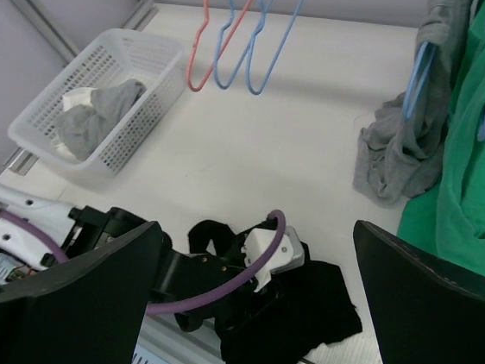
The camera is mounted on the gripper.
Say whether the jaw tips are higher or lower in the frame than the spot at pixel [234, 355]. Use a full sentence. In the frame, the jaw tips appear higher than the spot at pixel [234, 355].
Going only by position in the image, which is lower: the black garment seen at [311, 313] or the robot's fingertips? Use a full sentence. The black garment seen at [311, 313] is lower in the image.
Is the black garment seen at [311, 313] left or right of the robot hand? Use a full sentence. From the hand's current position, the black garment seen at [311, 313] is to the right.
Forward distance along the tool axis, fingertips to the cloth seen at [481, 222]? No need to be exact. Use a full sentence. Along the tool axis, the cloth seen at [481, 222] sits beyond the tool tip by 6 in.
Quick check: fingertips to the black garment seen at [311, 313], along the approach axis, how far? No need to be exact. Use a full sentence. The fingertips would draw level with the black garment seen at [311, 313] after a forward move of 3 in.
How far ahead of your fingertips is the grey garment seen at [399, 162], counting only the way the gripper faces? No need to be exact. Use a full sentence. In the gripper's forward direction, the gap from the tips to the grey garment seen at [399, 162] measures 11 in.
